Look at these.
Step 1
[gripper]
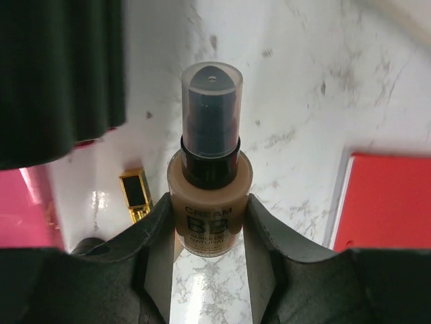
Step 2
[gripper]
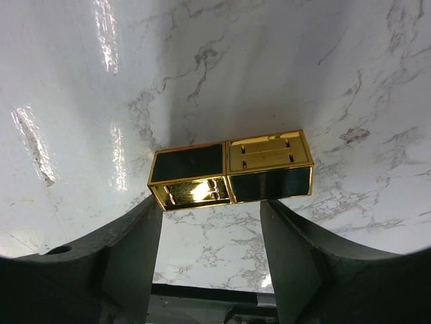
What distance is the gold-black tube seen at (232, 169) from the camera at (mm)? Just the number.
117
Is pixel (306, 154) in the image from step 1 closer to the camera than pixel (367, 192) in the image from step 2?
Nope
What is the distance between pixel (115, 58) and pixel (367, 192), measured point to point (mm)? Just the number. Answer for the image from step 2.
153
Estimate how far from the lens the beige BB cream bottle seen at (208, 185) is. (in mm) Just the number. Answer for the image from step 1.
107
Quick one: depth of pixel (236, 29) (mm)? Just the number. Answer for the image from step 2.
92
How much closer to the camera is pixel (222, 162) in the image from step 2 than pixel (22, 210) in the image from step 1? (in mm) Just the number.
181
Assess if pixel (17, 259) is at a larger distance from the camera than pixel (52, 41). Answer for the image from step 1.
Nope
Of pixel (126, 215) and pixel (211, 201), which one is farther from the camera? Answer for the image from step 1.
pixel (126, 215)
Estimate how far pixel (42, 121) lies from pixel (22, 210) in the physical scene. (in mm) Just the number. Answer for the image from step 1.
244
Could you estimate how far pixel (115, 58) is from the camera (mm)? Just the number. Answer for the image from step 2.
100
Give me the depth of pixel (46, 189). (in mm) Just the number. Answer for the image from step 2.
162
